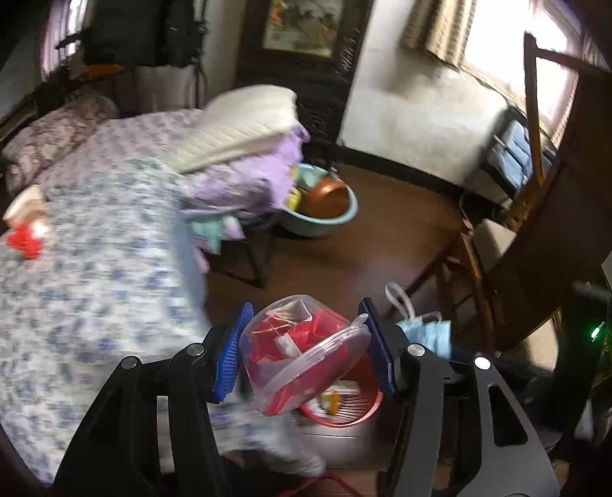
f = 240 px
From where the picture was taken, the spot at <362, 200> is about 127 centimetres away.
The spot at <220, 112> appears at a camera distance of 64 centimetres.
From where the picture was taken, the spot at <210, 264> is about 82 centimetres away.
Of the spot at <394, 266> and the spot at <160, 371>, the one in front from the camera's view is the spot at <160, 371>.
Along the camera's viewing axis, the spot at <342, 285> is 88 centimetres out.
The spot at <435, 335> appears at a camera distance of 17 centimetres.
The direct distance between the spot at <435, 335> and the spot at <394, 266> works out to 87 centimetres.
